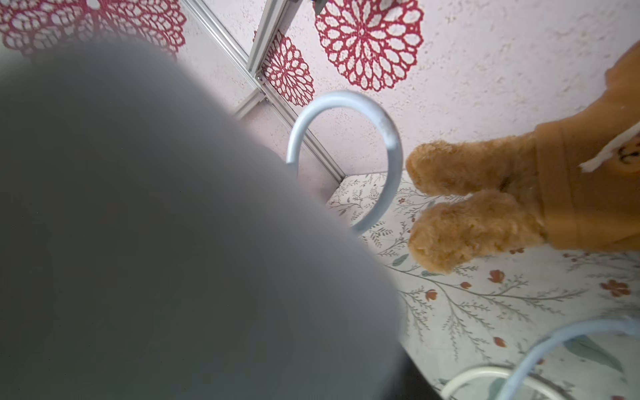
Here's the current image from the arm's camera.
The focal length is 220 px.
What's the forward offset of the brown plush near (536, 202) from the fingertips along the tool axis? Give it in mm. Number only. 119
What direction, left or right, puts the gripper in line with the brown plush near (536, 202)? right
